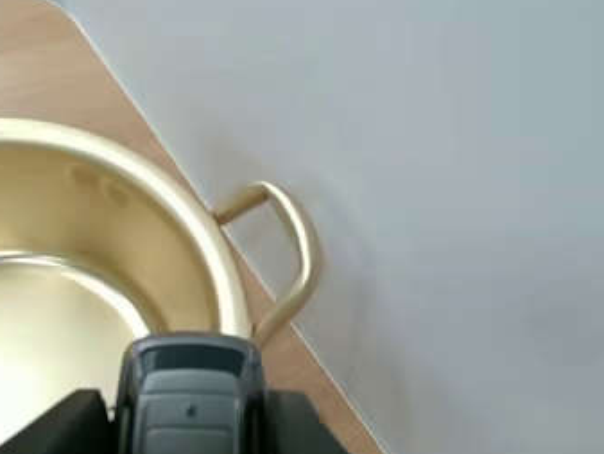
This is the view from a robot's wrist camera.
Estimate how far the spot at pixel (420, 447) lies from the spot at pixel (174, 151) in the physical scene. 188 millimeters.
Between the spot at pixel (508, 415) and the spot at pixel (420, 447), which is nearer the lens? The spot at pixel (508, 415).
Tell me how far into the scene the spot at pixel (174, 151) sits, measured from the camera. 358 millimeters.
